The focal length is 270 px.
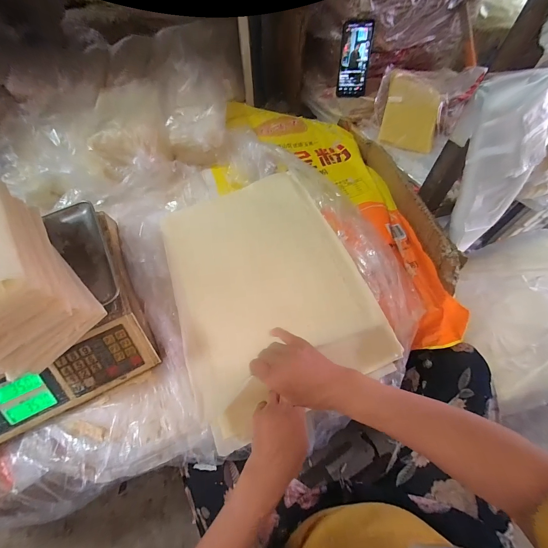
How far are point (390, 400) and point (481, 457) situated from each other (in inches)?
3.60

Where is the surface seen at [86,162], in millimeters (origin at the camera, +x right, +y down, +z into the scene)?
(-405, -241, 574)

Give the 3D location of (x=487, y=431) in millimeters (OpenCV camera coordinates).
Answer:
(218, 161, 272)

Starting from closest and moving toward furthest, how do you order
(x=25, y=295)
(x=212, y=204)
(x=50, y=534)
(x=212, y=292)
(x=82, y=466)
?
(x=25, y=295) < (x=82, y=466) < (x=212, y=292) < (x=212, y=204) < (x=50, y=534)

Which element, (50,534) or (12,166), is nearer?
(12,166)

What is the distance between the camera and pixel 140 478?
768 mm

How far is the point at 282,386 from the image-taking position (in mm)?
315

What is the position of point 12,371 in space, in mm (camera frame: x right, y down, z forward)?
(-328, 122, 334)

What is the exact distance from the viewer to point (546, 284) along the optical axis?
540 mm

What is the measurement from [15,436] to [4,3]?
1102mm

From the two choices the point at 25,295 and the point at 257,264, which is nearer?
the point at 25,295

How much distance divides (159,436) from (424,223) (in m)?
0.577

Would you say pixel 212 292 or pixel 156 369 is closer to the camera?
pixel 156 369

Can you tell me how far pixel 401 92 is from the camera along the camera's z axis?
65.7cm

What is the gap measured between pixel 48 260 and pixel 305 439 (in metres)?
0.425

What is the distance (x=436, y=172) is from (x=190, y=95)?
1.893ft

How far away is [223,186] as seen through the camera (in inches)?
25.23

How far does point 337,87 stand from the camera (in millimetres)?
732

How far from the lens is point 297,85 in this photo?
0.879 meters

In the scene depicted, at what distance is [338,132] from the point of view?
2.421 feet

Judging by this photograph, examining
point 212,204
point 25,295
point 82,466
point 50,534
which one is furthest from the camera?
point 50,534

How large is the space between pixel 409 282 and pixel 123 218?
61.5 cm

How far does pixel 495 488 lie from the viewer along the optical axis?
254 millimetres
